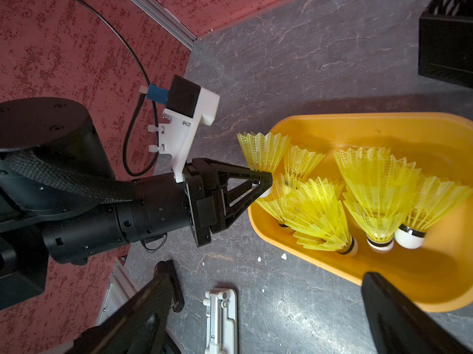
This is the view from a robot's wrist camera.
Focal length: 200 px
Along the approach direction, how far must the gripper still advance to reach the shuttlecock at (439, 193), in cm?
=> 9.3 cm from the fingertips.
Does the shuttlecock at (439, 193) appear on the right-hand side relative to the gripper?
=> Yes
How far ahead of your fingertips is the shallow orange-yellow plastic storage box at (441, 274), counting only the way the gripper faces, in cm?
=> The shallow orange-yellow plastic storage box at (441, 274): 7.6 cm.
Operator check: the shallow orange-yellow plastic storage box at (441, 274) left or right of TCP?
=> Hmm, right.
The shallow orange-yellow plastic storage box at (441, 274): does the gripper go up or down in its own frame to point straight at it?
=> To aim directly at the shallow orange-yellow plastic storage box at (441, 274), the end effector must shift, in its own frame, down.
